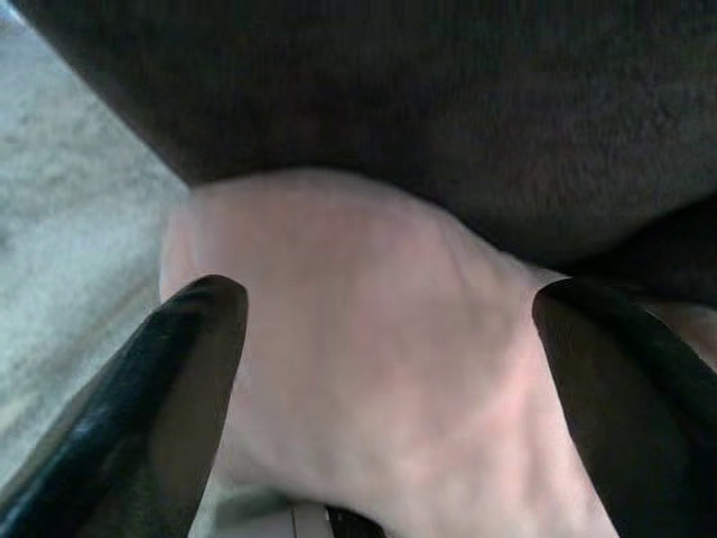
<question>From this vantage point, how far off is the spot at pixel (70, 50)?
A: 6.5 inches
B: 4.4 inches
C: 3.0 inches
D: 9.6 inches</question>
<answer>B</answer>
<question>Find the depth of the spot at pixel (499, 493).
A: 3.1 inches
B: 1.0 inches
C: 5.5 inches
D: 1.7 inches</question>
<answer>C</answer>
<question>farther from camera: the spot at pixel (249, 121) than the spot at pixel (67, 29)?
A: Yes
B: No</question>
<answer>A</answer>
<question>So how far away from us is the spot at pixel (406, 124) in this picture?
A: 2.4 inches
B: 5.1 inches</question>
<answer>B</answer>
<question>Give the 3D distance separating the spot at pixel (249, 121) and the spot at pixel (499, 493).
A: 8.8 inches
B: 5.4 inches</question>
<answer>B</answer>
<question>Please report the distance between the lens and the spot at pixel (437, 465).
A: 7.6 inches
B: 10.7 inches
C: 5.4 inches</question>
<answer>C</answer>
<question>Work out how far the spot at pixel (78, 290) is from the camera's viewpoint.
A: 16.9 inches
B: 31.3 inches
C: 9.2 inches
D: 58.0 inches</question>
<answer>A</answer>
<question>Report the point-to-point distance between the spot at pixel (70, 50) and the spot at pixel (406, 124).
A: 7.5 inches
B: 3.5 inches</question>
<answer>B</answer>
